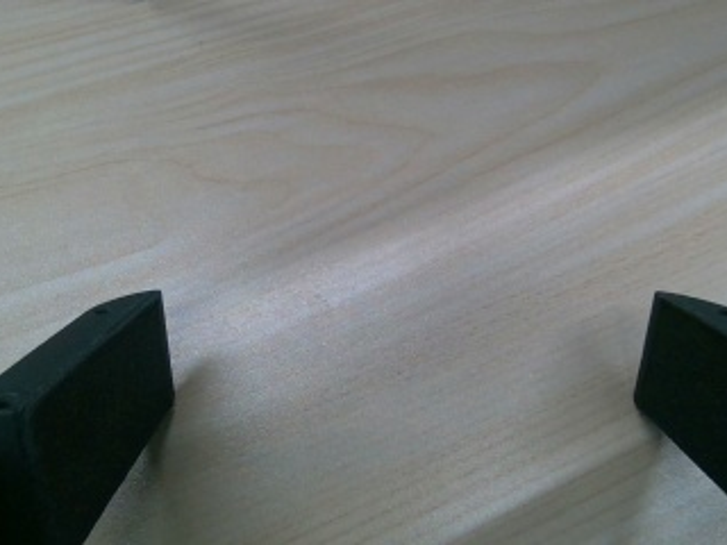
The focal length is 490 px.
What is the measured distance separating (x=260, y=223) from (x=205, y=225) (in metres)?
0.017

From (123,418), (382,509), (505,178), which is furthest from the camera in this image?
(505,178)

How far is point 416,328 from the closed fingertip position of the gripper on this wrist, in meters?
0.024

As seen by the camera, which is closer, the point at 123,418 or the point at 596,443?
the point at 123,418

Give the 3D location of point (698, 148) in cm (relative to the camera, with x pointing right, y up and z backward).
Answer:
(11.3, 4.2, -16.7)

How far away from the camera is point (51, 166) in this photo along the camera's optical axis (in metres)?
0.159

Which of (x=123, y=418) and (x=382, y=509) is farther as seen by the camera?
(x=382, y=509)

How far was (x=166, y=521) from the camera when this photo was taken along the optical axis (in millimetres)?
113

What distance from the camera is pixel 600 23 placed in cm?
19.5

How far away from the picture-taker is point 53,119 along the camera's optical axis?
0.552 feet

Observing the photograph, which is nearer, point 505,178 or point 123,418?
point 123,418

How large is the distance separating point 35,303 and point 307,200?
82mm

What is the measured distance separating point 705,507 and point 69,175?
7.86 inches

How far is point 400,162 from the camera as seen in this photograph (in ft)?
0.530

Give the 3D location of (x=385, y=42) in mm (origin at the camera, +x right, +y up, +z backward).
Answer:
(8, 88, -188)

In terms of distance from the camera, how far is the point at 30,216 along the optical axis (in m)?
0.148

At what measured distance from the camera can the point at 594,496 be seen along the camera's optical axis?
116mm

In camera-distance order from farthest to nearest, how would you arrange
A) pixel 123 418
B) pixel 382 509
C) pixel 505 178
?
pixel 505 178, pixel 382 509, pixel 123 418

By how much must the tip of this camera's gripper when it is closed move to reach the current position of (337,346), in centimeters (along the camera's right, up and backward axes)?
(-1.5, -1.2, -2.0)

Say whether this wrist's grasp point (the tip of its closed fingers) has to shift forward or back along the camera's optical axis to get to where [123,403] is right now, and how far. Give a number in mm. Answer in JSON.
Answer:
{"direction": "back", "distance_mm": 34}

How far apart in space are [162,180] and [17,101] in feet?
0.224

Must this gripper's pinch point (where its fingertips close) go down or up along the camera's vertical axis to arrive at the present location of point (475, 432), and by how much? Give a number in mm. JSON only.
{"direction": "down", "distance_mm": 32}

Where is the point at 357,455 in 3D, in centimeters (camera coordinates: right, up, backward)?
(-0.1, -4.5, -12.0)

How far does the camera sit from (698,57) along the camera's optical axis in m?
0.185

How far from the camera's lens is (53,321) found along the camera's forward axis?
0.442ft

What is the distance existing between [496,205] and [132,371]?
0.116 m

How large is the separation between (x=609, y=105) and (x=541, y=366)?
0.334 feet
